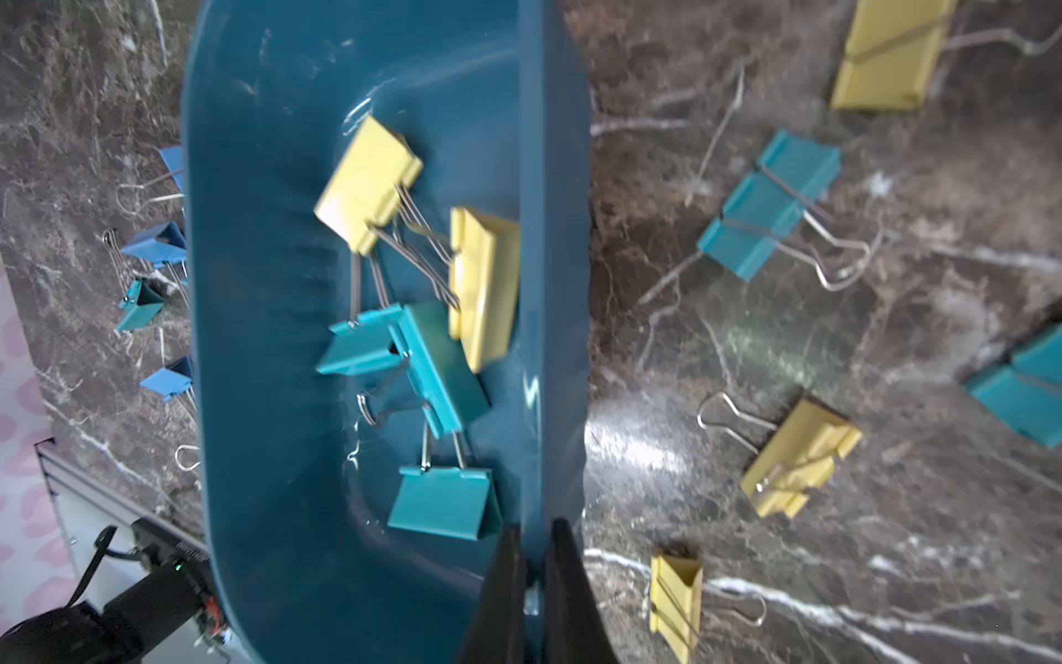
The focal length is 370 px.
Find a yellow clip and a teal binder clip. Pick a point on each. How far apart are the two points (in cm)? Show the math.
Yellow clip: pixel (359, 201), depth: about 16.5 cm
Teal binder clip: pixel (448, 499), depth: about 17.0 cm
Offset across the image: about 13.1 cm
Depth offset = 17.0 - 16.5 = 0.5 cm
Total distance = sqrt(offset across the image^2 + depth offset^2) = sqrt(13.1^2 + 0.5^2) = 13.1 cm
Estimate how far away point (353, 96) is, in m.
0.17
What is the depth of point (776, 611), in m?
0.20
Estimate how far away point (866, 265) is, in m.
0.15
